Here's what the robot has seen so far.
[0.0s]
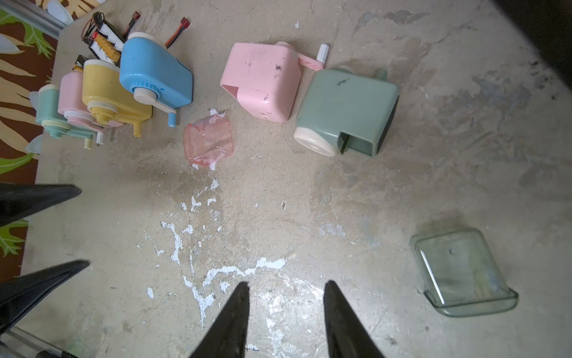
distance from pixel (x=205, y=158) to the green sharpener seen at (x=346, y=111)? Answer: 0.215 meters
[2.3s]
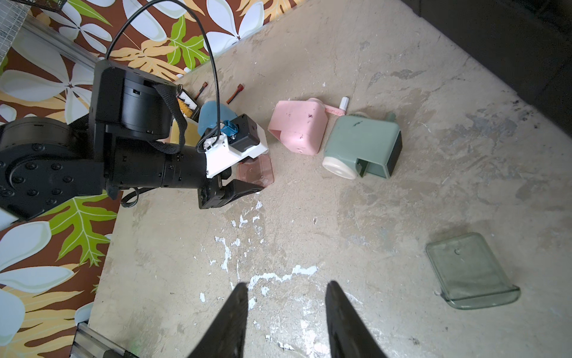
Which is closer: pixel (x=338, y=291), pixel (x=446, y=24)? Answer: The closer one is pixel (x=338, y=291).
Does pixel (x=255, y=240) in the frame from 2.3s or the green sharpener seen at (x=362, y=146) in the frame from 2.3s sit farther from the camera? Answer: The farther one is pixel (x=255, y=240) in the frame from 2.3s.
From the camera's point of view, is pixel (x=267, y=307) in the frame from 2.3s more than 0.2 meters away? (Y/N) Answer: Y
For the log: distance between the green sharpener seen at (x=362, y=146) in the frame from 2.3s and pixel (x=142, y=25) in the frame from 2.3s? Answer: Somewhere around 0.692 meters.
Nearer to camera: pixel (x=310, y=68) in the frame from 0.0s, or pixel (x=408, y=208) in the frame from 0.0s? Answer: It's pixel (x=408, y=208) in the frame from 0.0s.
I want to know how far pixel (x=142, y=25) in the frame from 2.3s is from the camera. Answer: I'd say 0.561 meters.
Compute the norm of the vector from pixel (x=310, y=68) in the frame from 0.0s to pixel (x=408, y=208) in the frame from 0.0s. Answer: It's about 0.190 meters.
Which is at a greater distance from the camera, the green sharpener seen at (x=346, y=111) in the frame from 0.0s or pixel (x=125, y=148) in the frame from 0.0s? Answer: Pixel (x=125, y=148) in the frame from 0.0s is further.
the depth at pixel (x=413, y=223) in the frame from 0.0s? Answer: The depth is 0.194 meters.
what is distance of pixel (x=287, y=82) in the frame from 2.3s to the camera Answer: 0.409 meters from the camera.
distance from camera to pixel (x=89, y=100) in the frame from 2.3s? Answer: Maybe 0.656 meters.
